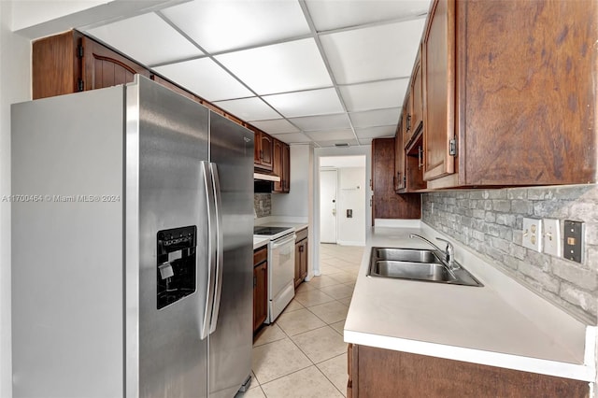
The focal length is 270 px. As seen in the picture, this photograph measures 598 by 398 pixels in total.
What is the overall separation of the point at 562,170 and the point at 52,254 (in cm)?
184

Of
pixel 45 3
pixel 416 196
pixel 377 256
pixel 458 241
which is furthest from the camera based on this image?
pixel 416 196

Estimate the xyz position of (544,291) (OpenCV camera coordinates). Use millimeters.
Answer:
(816, 309, 893)

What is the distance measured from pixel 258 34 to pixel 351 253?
17.8 feet

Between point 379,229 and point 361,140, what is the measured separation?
4.57 ft

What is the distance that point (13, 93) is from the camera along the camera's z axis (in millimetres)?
1331

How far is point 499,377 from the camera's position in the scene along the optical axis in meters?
0.78

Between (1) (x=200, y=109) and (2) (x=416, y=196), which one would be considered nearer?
(1) (x=200, y=109)

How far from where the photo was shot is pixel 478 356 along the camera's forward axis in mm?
780

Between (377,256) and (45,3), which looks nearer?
(45,3)

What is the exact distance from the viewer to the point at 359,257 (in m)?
5.77

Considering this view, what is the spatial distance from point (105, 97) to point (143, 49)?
2.23 ft

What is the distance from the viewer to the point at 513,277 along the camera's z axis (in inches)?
42.4

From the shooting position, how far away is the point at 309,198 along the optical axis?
429 cm

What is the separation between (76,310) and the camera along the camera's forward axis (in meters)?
1.11

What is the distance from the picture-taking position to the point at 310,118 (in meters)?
2.88

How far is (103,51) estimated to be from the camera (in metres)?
1.49

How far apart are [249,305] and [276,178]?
196cm

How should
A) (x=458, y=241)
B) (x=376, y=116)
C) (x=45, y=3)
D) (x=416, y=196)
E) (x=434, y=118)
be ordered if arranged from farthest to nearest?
1. (x=416, y=196)
2. (x=376, y=116)
3. (x=458, y=241)
4. (x=45, y=3)
5. (x=434, y=118)

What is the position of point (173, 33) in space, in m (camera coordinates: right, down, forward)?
(-0.65, -0.86, 1.39)

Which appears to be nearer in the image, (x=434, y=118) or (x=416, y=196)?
(x=434, y=118)

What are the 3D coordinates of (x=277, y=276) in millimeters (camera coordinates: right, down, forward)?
(-239, 840, 2924)

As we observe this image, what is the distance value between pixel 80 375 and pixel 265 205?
10.6 feet
